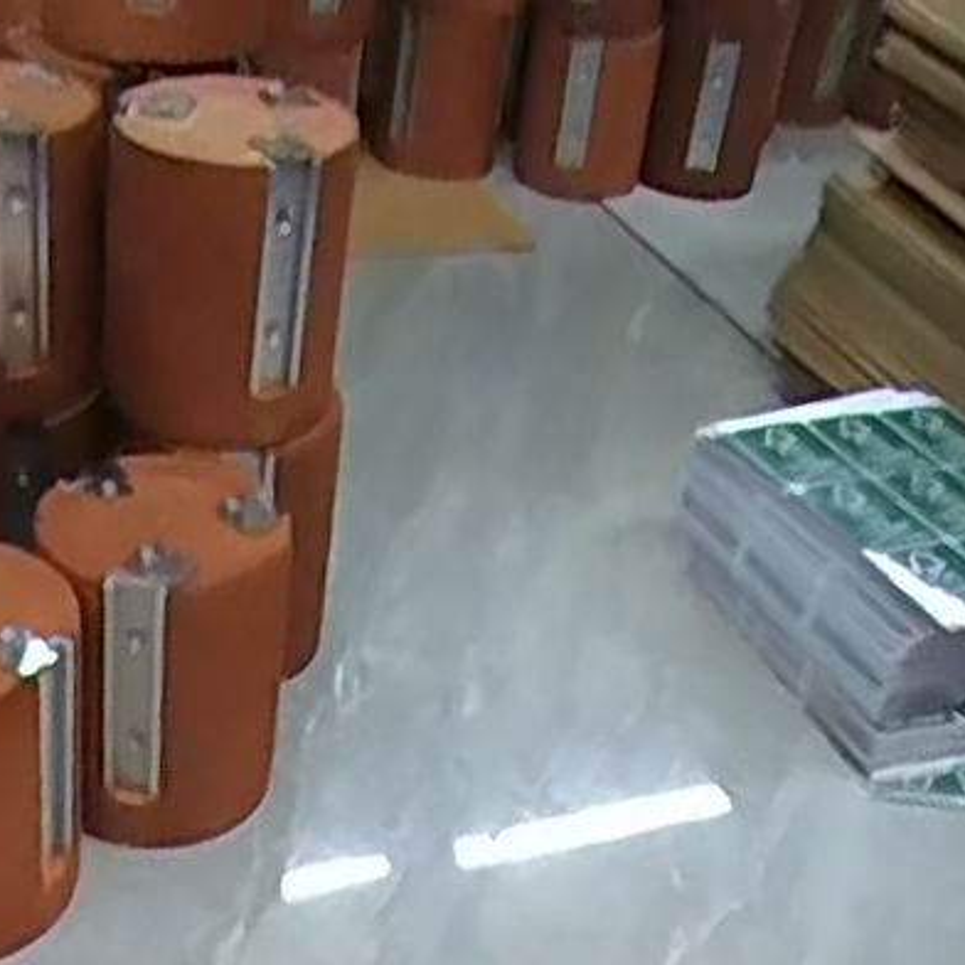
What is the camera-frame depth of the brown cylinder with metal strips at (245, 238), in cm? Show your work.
Edge pixels: (236, 75), (215, 448)
True size parallel to the image plane ~ 12.3 cm
Size in pixels = sqrt((236 - 215)**2 + (448 - 75)**2) = 374 px
Focal length ~ 1610 px
Depth = focal length * true size / size in pixels = 1610 * 12.3 / 374 = 52.9 cm
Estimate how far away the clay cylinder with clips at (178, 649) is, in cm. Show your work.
Edge pixels: (151, 454), (216, 838)
True size parallel to the image plane ~ 12.5 cm
Size in pixels = sqrt((216 - 151)**2 + (838 - 454)**2) = 389 px
Depth = focal length * true size / size in pixels = 1610 * 12.5 / 389 = 51.7 cm
